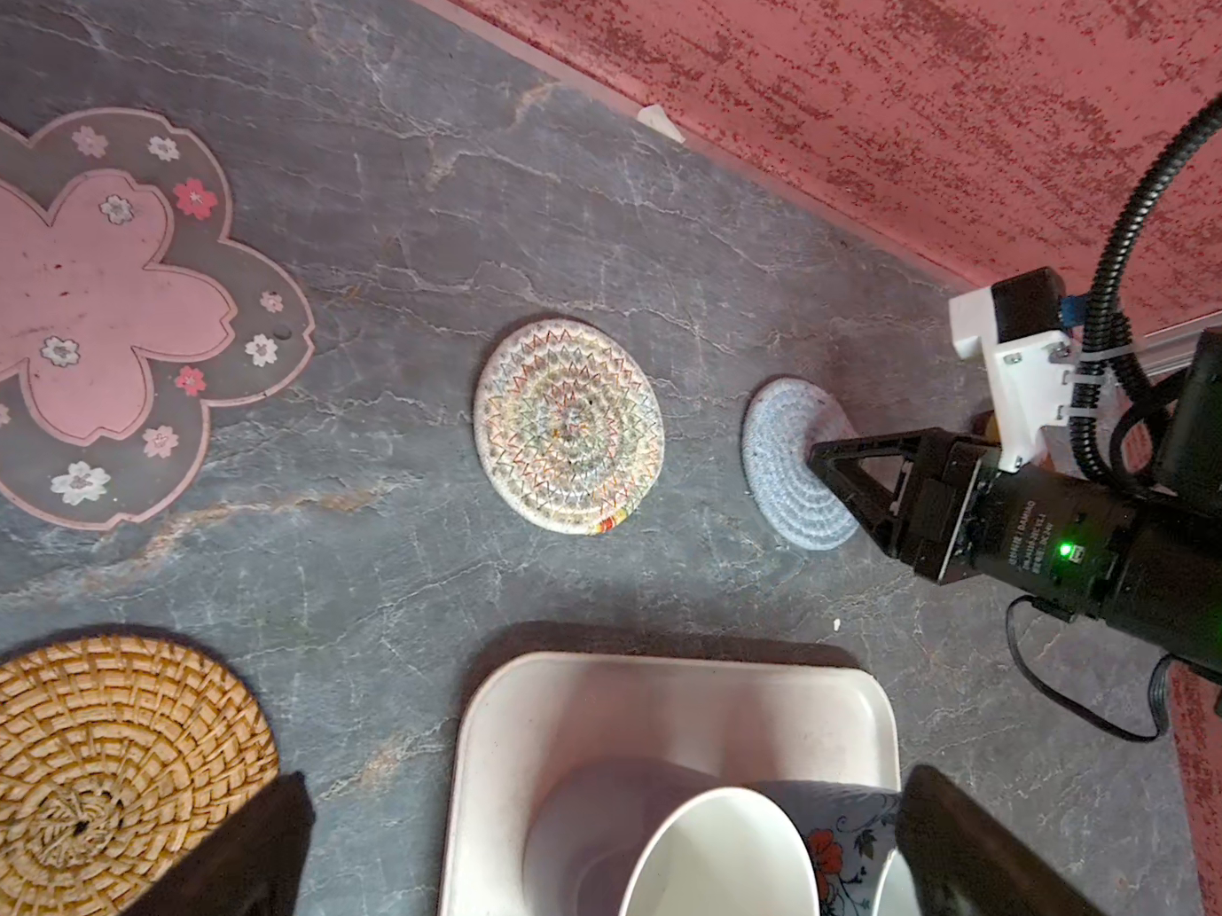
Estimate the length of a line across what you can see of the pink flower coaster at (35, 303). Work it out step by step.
Actual span ~ 13.8 cm
Opposite edges: (4, 493), (75, 113)
Apparent span = sqrt((75 - 4)**2 + (493 - 113)**2) = 387 px
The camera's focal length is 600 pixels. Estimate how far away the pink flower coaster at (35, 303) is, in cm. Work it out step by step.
Depth = focal length * actual span / apparent span = 600 * 13.8 / 387 = 21.4 cm
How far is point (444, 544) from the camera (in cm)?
26.7
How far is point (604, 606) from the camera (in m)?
0.30
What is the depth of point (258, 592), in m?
0.23
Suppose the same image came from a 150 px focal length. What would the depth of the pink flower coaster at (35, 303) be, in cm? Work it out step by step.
Depth = focal length * actual span / apparent span = 150 * 13.8 / 387 = 5.3 cm
